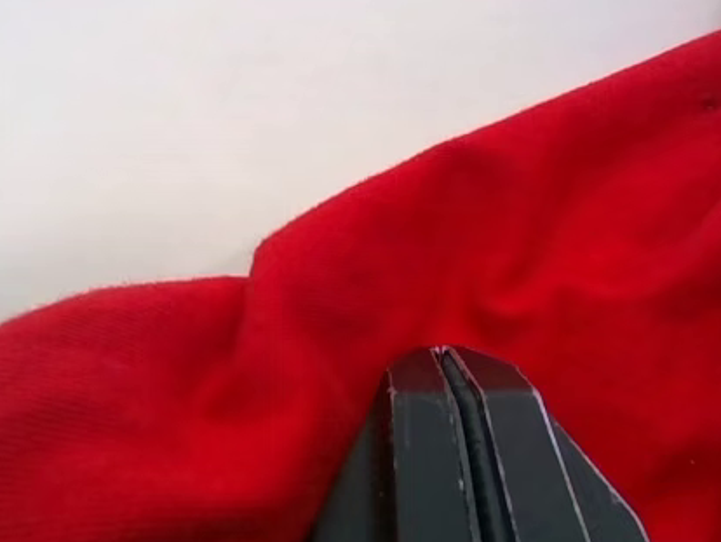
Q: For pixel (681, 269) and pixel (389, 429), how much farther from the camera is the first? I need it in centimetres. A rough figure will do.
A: approximately 3 centimetres
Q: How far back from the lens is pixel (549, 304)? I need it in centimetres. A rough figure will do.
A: approximately 10 centimetres
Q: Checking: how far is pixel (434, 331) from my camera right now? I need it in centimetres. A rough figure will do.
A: approximately 10 centimetres
